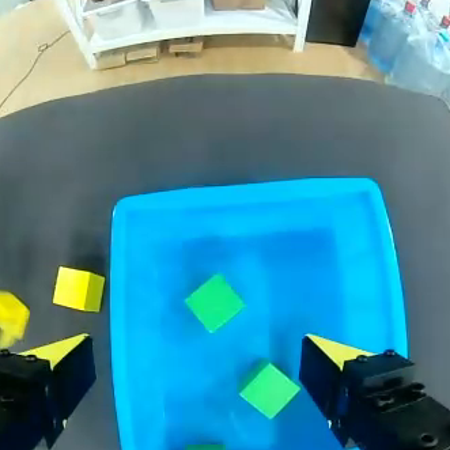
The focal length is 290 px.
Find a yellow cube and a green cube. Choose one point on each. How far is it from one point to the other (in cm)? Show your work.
Yellow cube: at (79, 288), depth ≈ 20.1 cm
Green cube: at (215, 302), depth ≈ 18.2 cm
Gap across the image ≈ 10.2 cm
Depth gap = 20.1 - 18.2 = 1.9 cm
Straight-line distance = √(gap across the image² + depth gap²) = √(10.2² + 1.9²) = 10.4 cm
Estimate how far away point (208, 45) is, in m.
1.242
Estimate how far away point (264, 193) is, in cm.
16.0
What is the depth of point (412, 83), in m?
0.916
